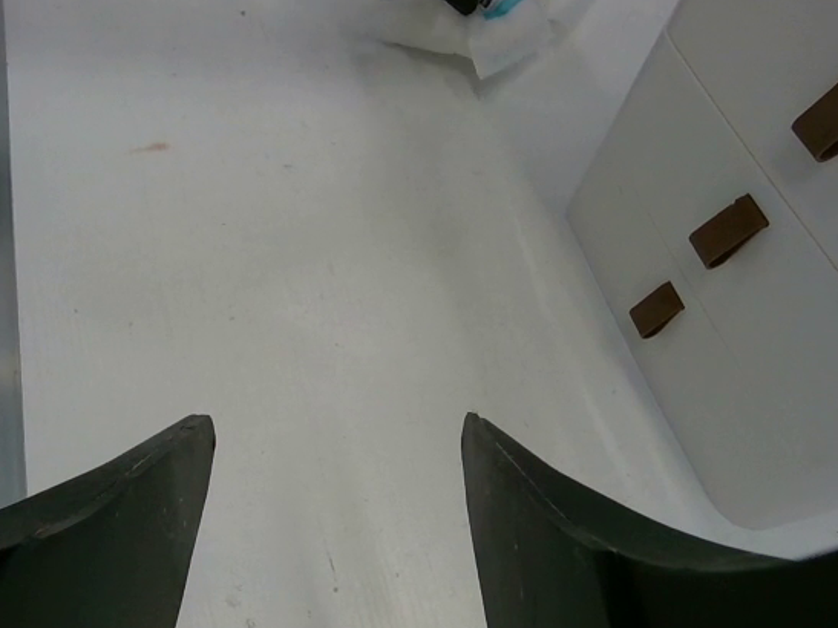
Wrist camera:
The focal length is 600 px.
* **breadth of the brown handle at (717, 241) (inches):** 0.8
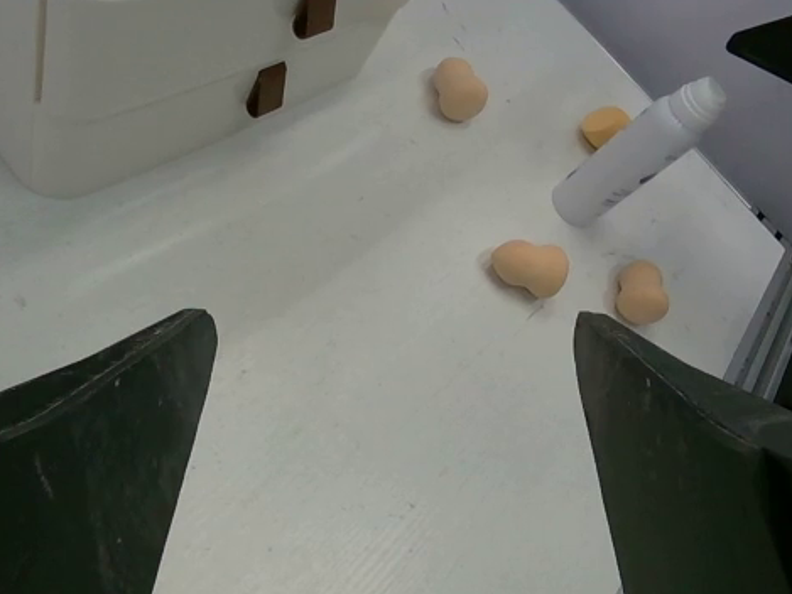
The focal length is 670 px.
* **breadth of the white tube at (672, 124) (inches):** 1.6
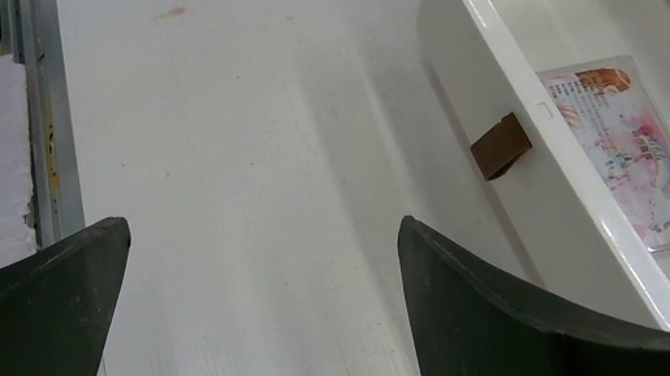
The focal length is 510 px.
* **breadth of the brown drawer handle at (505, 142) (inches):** 0.8
